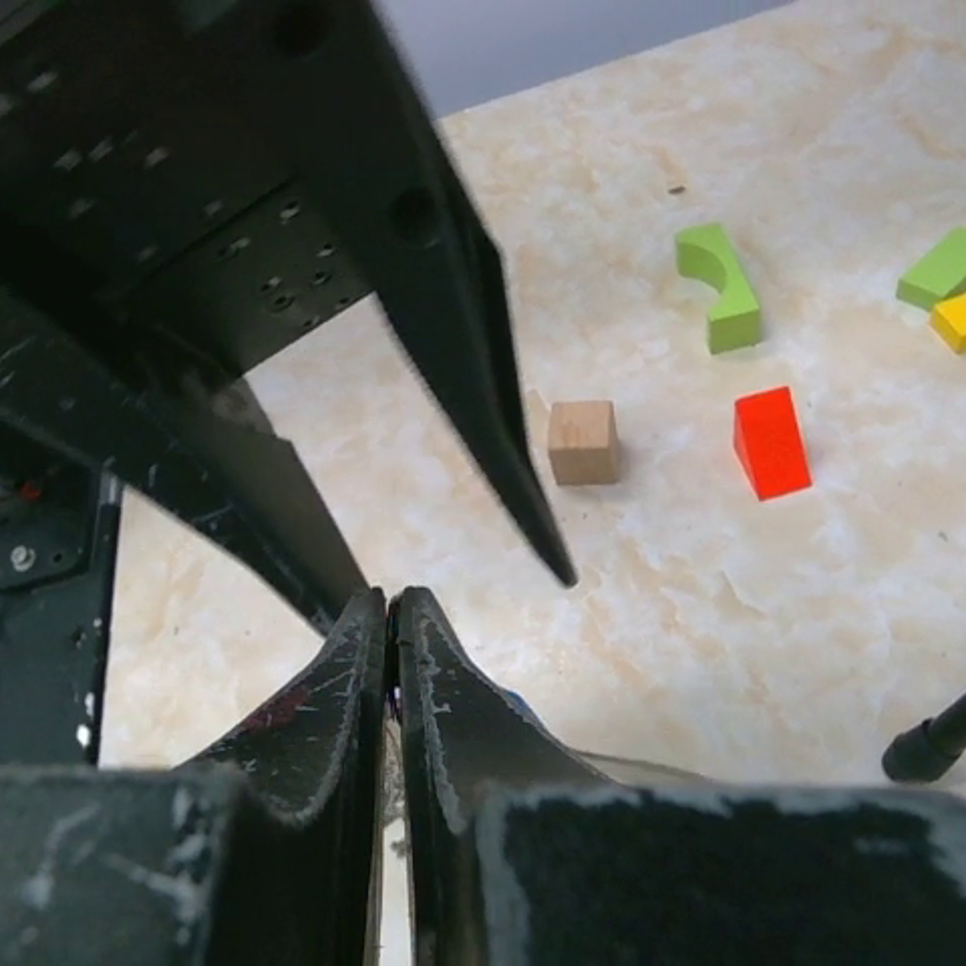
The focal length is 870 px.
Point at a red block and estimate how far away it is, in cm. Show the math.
Position in the image: (767, 427)
Opposite edges: (756, 395), (782, 494)
Apparent size = sqrt((782 - 756)^2 + (494 - 395)^2) = 102 px
True size ≈ 4.8 cm
Depth = focal length * true size / apparent size = 870 * 4.8 / 102 = 40.9 cm
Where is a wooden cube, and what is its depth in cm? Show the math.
Position in the image: (582, 421)
Opposite edges: (580, 401), (585, 483)
Apparent size = sqrt((585 - 580)^2 + (483 - 401)^2) = 82 px
True size ≈ 4.0 cm
Depth = focal length * true size / apparent size = 870 * 4.0 / 82 = 42.4 cm
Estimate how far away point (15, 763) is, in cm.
42.4
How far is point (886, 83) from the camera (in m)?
0.560
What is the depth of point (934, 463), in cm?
39.3
